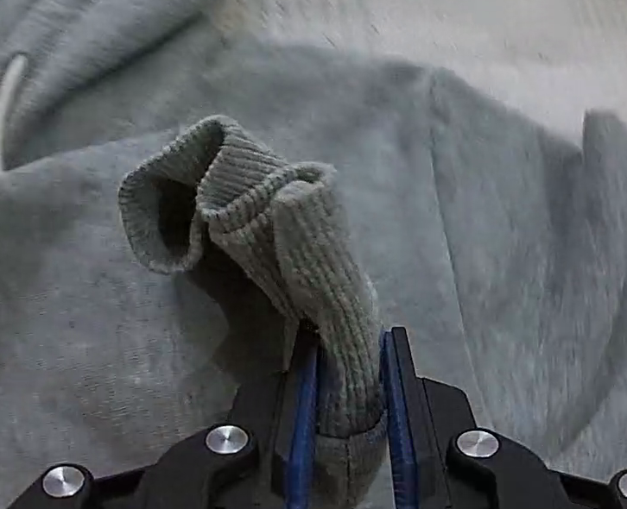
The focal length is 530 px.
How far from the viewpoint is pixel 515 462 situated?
0.234 feet

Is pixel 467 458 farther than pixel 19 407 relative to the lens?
No

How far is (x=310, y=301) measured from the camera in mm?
111

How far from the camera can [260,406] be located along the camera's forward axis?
9.3 centimetres

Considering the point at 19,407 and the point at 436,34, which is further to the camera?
the point at 436,34

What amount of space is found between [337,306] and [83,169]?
0.326ft

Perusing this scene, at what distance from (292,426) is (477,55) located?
0.21 metres

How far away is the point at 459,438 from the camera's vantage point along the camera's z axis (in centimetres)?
7.8

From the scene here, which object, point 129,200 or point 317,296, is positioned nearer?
point 317,296

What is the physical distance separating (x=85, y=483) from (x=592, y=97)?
0.27m

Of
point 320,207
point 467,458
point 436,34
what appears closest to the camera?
point 467,458

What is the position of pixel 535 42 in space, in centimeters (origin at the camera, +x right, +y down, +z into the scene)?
(11.5, -10.9, 24.2)

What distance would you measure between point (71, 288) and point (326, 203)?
95mm

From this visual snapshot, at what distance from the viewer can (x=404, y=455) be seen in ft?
0.26

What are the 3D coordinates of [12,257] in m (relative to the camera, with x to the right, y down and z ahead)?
(-0.098, 0.003, 0.153)

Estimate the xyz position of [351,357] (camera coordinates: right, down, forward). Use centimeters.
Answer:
(0.8, 2.2, 11.2)

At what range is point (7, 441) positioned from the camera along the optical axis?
145mm

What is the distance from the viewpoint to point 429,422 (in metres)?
0.09

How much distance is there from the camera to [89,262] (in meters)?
0.16

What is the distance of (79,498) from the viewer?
2.62 inches

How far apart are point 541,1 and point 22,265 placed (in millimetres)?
282

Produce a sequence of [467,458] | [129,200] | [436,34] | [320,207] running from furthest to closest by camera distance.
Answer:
[436,34] → [129,200] → [320,207] → [467,458]
